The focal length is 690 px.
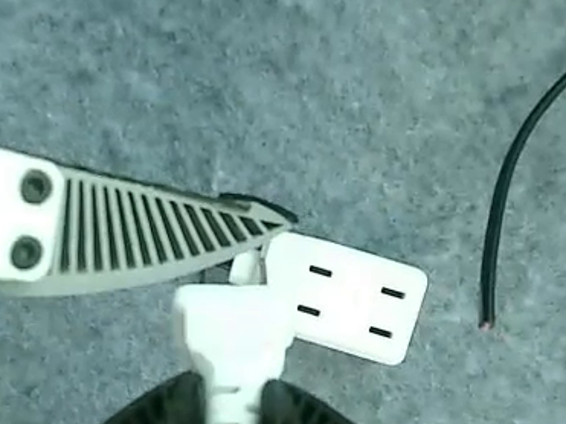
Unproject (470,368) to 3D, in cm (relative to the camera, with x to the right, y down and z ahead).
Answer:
(5.9, 4.9, 21.5)

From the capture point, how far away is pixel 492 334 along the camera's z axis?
0.705ft

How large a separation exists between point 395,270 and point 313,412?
0.09 metres

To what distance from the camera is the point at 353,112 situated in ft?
0.70

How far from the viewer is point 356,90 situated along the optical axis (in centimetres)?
21.3

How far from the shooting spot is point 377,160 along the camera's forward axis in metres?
0.21

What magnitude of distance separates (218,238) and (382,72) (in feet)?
0.32

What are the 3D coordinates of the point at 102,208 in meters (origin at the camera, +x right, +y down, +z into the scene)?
(-0.032, -0.001, 0.122)

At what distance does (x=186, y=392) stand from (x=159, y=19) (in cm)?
13.0

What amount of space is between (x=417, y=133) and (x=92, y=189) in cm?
12.1

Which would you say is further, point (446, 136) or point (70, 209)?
point (446, 136)

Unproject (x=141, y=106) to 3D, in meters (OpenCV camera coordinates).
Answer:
(-0.043, -0.032, 0.210)

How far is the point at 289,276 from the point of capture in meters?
0.20

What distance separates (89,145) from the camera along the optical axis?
0.688ft

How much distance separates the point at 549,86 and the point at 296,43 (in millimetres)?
79

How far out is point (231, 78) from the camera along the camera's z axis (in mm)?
211

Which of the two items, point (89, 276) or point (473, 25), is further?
point (473, 25)

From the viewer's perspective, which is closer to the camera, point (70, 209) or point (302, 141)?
point (70, 209)

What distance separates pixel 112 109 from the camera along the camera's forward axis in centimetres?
21.0

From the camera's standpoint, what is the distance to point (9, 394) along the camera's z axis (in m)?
0.21
